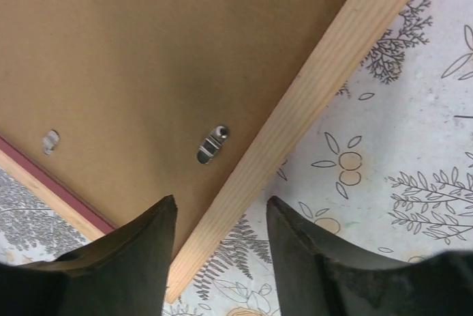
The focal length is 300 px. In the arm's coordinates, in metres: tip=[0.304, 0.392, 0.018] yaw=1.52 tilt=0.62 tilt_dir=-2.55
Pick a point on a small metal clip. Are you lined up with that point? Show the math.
Small metal clip: at (210, 147)
Going straight down, the gripper lands at: (220, 203)
Offset right in the image ≈ -0.009 m
Offset up in the image ≈ 0.027 m
Image right, in the arm's axes = (cos(yaw), sin(yaw)) = (cos(1.52), sin(1.52)) = (0.051, 0.999)
Image up, in the arm's axes = (-sin(yaw), cos(yaw)) = (-0.999, 0.051)
Move = offset right · image right + offset up · image up = -0.009 · (0.051, 0.999) + 0.027 · (-0.999, 0.051) = (-0.027, -0.008) m
Target = tip + move = (0.304, 0.392) + (-0.027, -0.008) = (0.277, 0.384) m
Distance to move = √((-0.027)² + (-0.008)²) = 0.028 m
Lined up (within 0.02 m)? 0.028 ≥ 0.02, so no
